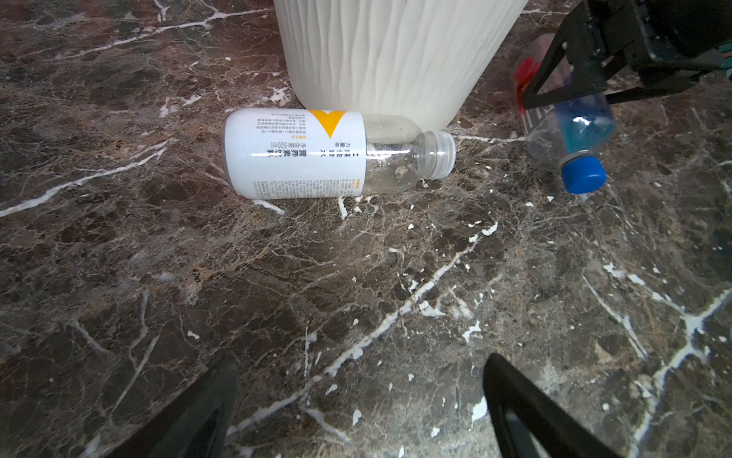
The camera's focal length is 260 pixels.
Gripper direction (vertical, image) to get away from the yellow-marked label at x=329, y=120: down.
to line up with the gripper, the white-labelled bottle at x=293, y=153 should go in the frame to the right.
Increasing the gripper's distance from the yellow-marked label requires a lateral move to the right.
